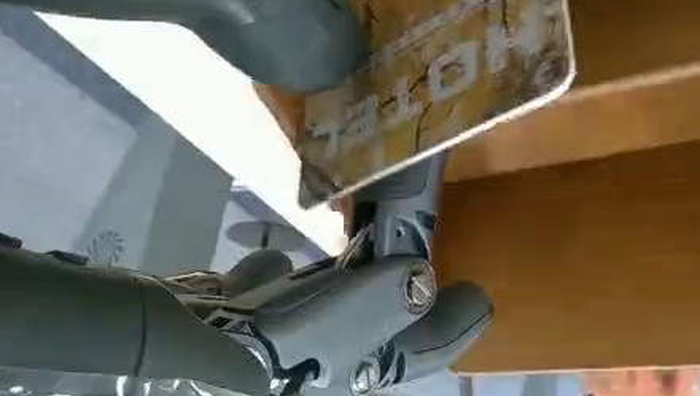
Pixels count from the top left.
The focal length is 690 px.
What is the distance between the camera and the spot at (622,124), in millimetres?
Close to 225 millimetres.

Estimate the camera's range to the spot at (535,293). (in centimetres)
About 22.6 centimetres from the camera.

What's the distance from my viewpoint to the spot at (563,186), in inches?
Looks like 9.5 inches.

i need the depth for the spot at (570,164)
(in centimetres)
Depth: 24.5 centimetres.

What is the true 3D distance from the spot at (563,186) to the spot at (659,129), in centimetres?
Roughly 3.7 centimetres in a straight line.

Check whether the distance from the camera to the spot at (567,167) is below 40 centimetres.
Yes

